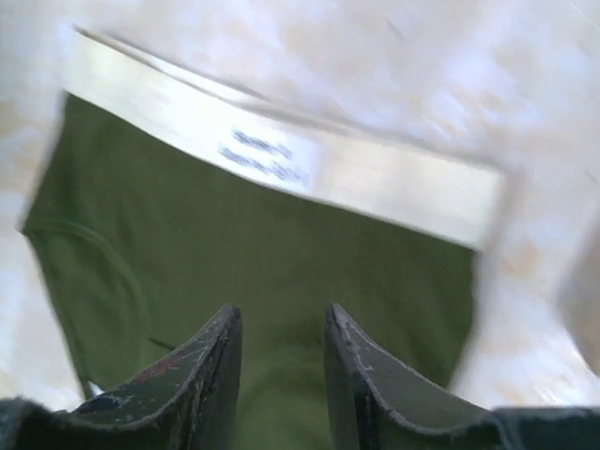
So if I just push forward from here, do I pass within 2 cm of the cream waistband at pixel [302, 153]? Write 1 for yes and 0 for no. 0
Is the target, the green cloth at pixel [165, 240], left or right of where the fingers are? Left, judging by the image.
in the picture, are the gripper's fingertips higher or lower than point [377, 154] In the picture, the gripper's fingertips appear lower than point [377, 154].
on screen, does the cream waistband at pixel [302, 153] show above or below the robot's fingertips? In the photo, the cream waistband at pixel [302, 153] is above the robot's fingertips.
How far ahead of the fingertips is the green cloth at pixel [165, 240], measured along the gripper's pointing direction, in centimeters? Estimated 11.2 cm.
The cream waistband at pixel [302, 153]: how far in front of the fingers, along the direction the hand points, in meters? 0.121 m along the approach axis.
